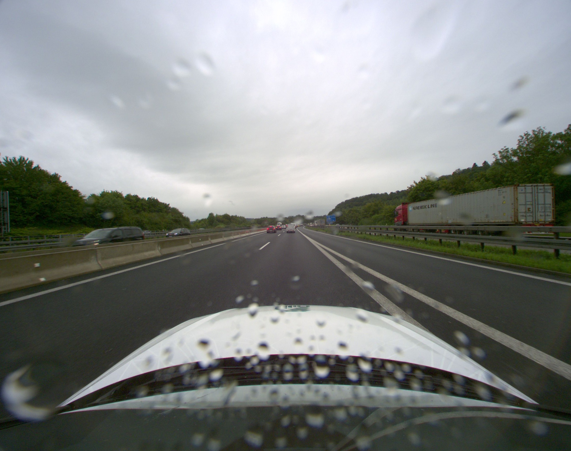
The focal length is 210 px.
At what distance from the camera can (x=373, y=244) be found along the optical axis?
16396 millimetres

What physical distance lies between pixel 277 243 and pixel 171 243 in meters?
8.41

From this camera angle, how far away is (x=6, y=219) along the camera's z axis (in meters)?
29.6

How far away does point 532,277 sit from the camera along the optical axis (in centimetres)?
584

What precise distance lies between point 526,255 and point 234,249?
1378 centimetres

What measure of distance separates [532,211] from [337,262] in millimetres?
13863

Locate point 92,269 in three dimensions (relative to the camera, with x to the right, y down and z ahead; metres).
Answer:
(-6.84, 1.55, 7.41)

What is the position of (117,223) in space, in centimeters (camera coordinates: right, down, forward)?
(-4308, -8, 5369)

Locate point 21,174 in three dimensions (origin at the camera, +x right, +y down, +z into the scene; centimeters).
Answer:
(-4719, -873, 3763)

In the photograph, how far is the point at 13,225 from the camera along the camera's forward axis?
117 ft

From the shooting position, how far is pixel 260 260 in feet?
31.2

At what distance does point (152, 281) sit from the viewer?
609 centimetres

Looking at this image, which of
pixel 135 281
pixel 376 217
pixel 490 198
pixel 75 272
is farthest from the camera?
pixel 376 217

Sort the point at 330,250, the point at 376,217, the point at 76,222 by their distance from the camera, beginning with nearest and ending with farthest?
the point at 330,250, the point at 76,222, the point at 376,217

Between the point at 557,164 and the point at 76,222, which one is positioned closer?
the point at 557,164

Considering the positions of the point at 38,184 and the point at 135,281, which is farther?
the point at 38,184

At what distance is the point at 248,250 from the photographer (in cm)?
1326

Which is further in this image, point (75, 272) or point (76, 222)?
point (76, 222)

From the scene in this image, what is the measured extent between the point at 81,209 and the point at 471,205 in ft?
225

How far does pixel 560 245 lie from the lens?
22.5 feet

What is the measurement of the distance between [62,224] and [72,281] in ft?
177

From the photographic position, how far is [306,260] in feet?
29.7

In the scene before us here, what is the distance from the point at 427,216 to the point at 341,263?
19.1 meters
